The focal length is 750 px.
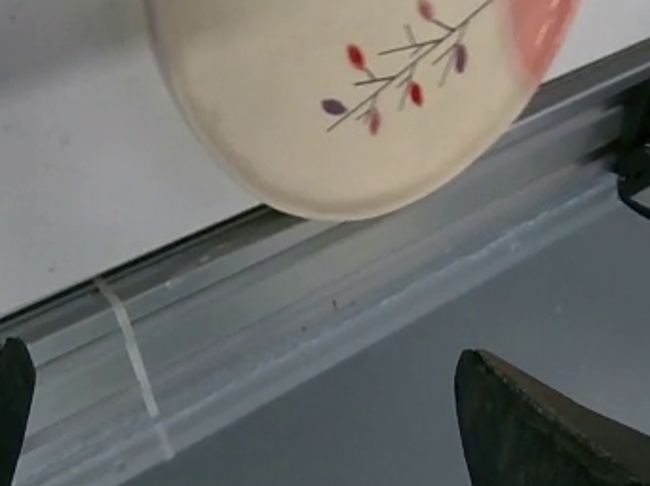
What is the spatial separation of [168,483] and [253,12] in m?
0.213

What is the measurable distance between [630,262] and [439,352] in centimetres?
17.6

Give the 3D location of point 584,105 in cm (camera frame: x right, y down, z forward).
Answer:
(13.7, -7.3, 40.6)

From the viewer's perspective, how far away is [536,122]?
387mm

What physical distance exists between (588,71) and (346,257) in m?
0.167

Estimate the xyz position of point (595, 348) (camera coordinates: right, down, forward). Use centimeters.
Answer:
(19.4, 7.6, 54.6)

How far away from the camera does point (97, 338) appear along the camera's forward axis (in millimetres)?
281

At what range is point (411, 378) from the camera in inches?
16.56

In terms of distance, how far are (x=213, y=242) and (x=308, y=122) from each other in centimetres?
6.1

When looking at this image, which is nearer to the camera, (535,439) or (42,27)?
(535,439)

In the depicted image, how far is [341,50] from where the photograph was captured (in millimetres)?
292

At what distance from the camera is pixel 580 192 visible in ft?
1.449

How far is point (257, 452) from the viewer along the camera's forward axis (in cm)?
36.7

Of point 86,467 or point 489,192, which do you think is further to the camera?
point 489,192

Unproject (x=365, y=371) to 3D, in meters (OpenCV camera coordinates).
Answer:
(0.021, 0.067, 0.391)

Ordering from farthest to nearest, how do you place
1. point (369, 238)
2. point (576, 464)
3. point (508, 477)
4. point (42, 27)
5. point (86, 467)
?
point (369, 238) → point (86, 467) → point (42, 27) → point (508, 477) → point (576, 464)

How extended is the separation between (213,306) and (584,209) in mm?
250

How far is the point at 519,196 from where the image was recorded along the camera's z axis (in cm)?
40.7

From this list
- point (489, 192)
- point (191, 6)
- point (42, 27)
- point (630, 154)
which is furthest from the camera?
point (630, 154)

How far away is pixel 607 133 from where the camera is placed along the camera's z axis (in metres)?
0.434

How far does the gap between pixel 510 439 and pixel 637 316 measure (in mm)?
493

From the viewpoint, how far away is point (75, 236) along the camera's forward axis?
25.8cm
